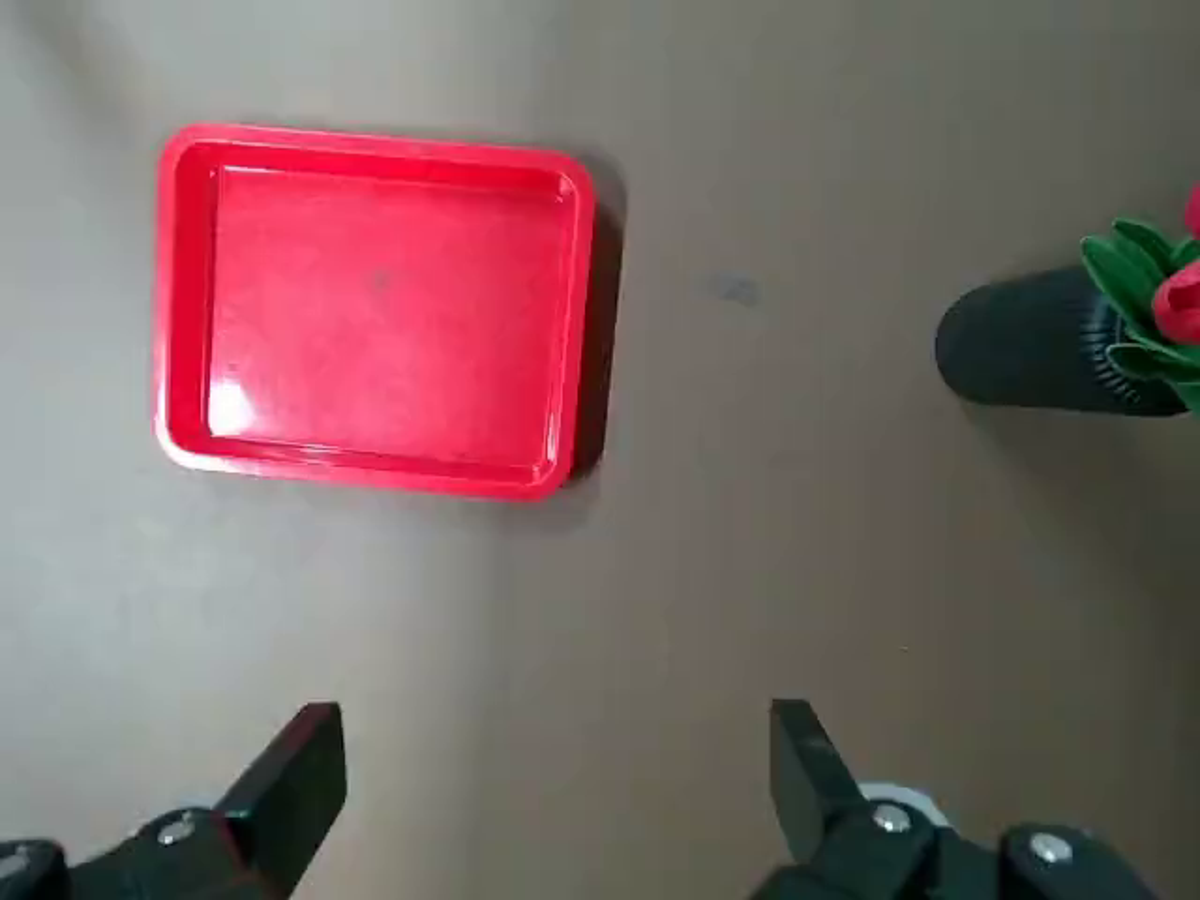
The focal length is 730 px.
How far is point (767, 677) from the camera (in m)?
0.604
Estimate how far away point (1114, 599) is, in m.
0.589
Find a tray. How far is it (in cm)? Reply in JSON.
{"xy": [372, 299], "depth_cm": 57.9}
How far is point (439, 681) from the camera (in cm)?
61.2
